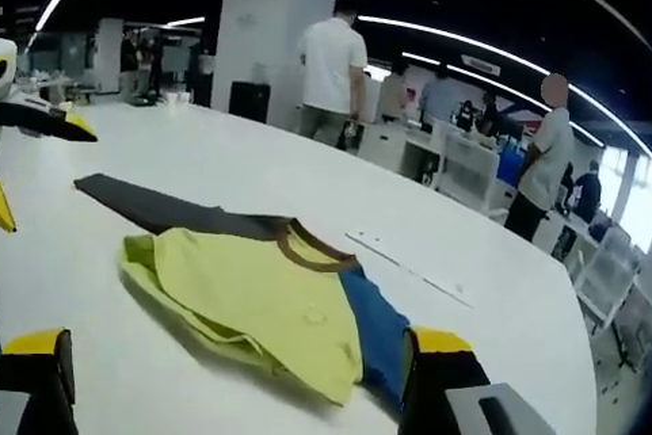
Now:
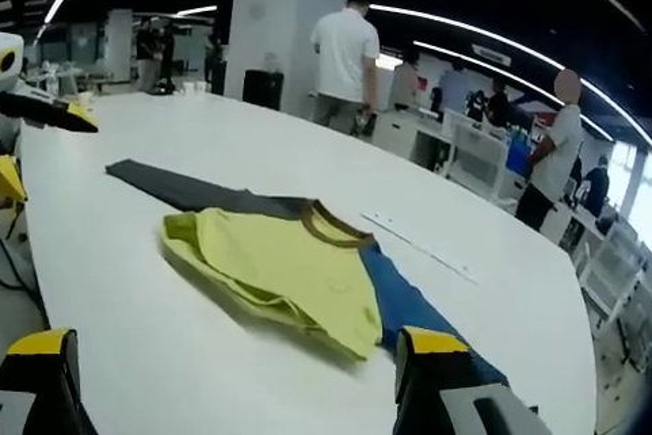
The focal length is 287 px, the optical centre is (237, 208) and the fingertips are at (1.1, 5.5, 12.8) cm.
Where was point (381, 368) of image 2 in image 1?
[360, 412]
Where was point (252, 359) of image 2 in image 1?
[214, 403]
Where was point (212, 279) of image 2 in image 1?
[168, 311]
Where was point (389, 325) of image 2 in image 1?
[371, 362]
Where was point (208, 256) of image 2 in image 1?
[165, 284]
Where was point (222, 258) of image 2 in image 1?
[182, 286]
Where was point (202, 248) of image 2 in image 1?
[160, 275]
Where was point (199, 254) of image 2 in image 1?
[157, 281]
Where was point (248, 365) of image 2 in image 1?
[206, 409]
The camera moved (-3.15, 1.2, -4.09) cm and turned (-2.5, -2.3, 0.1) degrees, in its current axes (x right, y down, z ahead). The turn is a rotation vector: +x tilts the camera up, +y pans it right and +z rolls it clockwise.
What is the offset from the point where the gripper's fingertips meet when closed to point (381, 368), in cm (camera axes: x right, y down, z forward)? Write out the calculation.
Match in image 1: (360, 412)
Lens distortion: too large to triangulate
Estimated depth ≈ 25.5 cm
Right of the camera ≈ 16.1 cm
Down from the camera ≈ 17.9 cm
Offset = (right, down, depth) - fingertips = (16.1, 17.9, 25.5) - (1.1, 5.5, 12.8) = (15.0, 12.4, 12.7) cm
If I closed now, would that point be between the fingertips? no
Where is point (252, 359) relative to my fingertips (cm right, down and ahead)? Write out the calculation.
Match in image 1: (214, 403)
Lens distortion: too large to triangulate
Estimated depth ≈ 26.8 cm
Right of the camera ≈ 1.6 cm
Down from the camera ≈ 15.7 cm
Offset = (right, down, depth) - fingertips = (1.6, 15.7, 26.8) - (1.1, 5.5, 12.8) = (0.5, 10.2, 14.0) cm
If I closed now, would that point be between the fingertips? no
